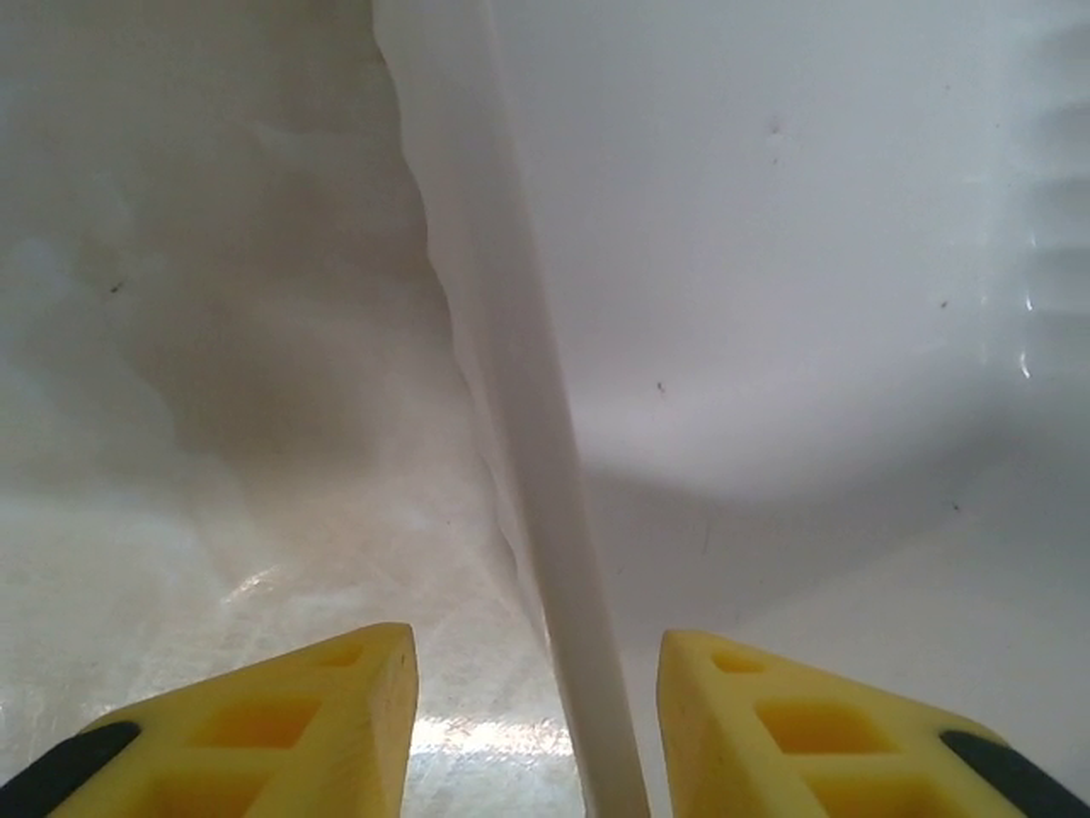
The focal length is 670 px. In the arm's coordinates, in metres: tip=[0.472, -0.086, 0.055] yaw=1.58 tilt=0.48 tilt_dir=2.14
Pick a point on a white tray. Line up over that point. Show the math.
White tray: pixel (513, 428)
Spot straight below the gripper: (459, 557)
Gap right in the picture: about 0.010 m
Gap up in the picture: about 0.024 m
Picture right, in the arm's axes = (cos(yaw), sin(yaw)) = (cos(1.58), sin(1.58)) = (-0.009, 1.000)
Picture up, in the arm's axes = (-sin(yaw), cos(yaw)) = (-1.000, -0.009)
Move = gap right * picture right + gap up * picture up = 0.010 * (-0.009, 1.000) + 0.024 * (-1.000, -0.009) = (-0.024, 0.010) m
Goal = tip + move = (0.472, -0.086) + (-0.024, 0.010) = (0.448, -0.076) m
Distance to move = sqrt((-0.024)^2 + 0.010^2) = 0.026 m
Lined up before moving (within 0.02 m)? 0.026 >= 0.02, so no
